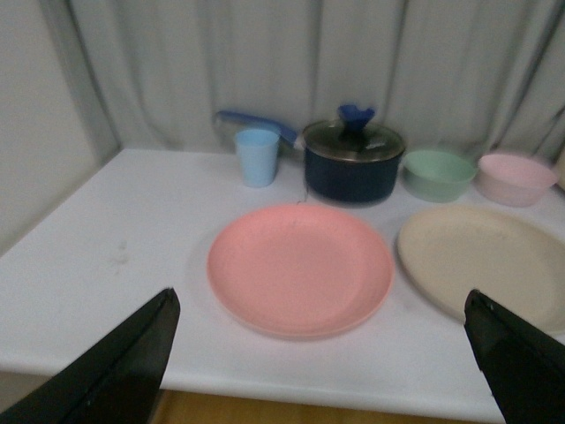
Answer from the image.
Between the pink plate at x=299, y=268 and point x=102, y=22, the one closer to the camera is the pink plate at x=299, y=268.
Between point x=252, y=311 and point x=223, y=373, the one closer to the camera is point x=223, y=373.
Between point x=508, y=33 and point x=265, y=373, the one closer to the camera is point x=265, y=373.
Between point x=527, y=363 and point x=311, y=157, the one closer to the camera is point x=527, y=363.
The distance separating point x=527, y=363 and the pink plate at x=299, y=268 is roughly 38 cm.
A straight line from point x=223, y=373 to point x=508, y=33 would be 63 cm long.
